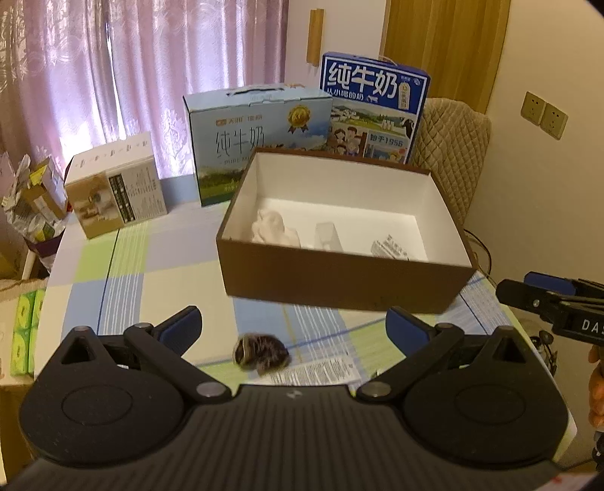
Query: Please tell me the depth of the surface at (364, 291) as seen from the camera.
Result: ~14.1 in
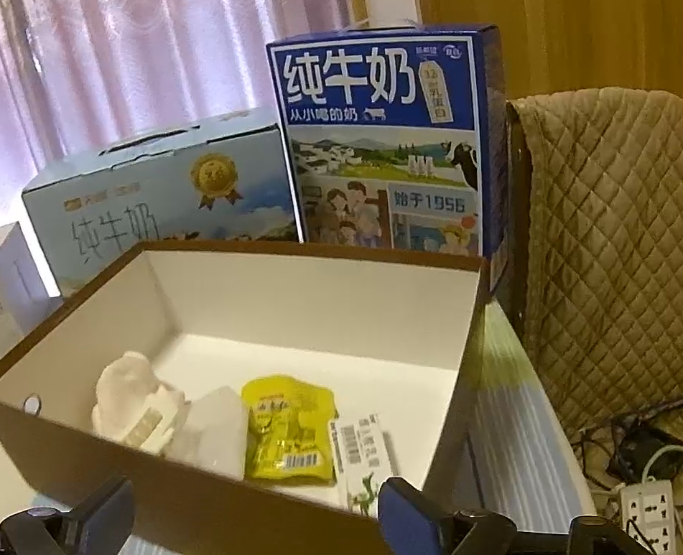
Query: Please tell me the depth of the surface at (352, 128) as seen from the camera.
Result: ~20.9 in
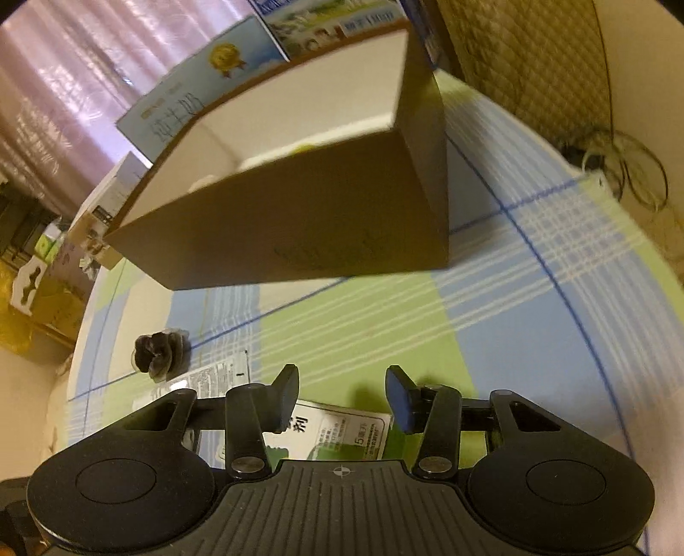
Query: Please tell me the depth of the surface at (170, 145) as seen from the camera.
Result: ~14.1 in
